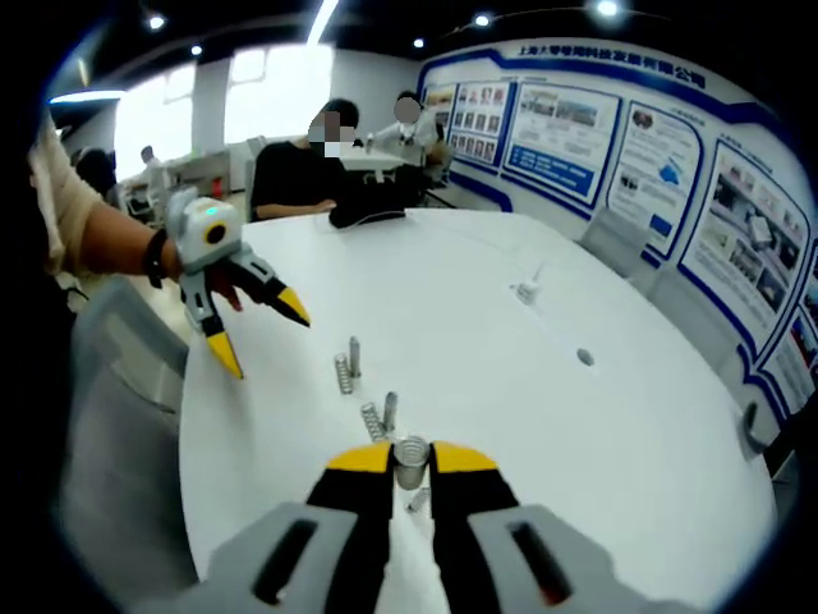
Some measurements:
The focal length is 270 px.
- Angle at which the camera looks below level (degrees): 37 degrees
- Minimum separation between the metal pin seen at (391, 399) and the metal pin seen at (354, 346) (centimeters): 7.0 cm
